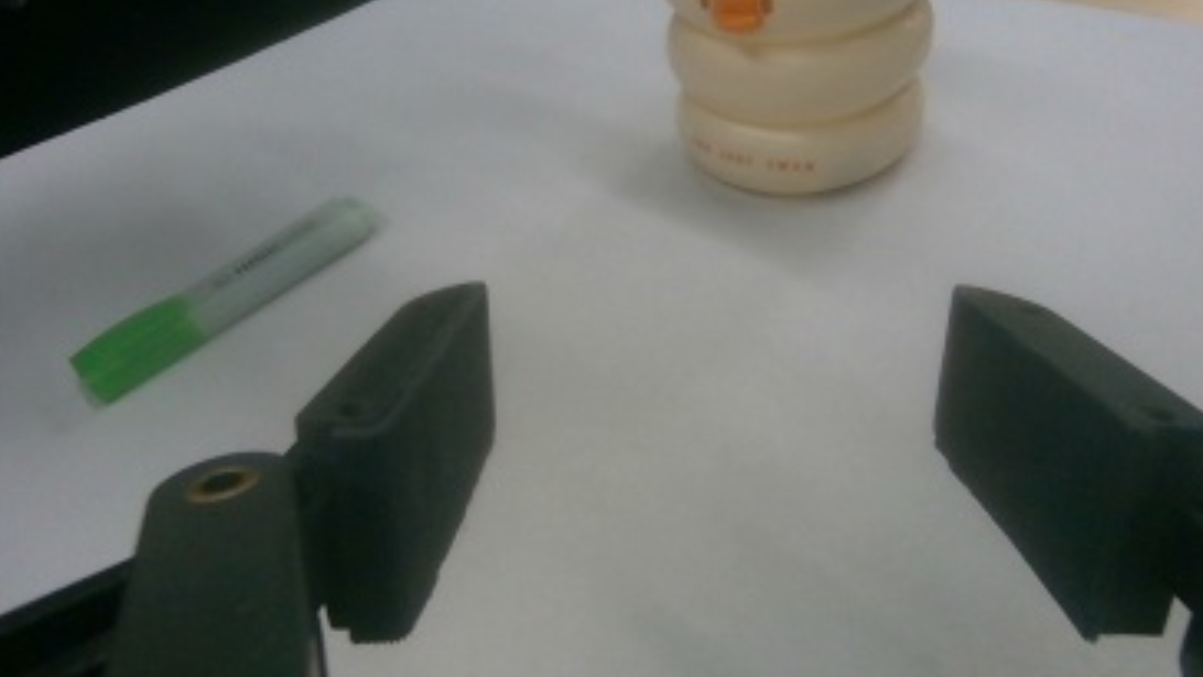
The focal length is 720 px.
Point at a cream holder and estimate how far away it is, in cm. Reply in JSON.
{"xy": [798, 41], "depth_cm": 24.2}
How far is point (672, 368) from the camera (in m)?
0.234
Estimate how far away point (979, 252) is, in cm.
25.4
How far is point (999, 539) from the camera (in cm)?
17.8
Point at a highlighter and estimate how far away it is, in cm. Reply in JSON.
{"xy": [143, 345], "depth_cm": 26.4}
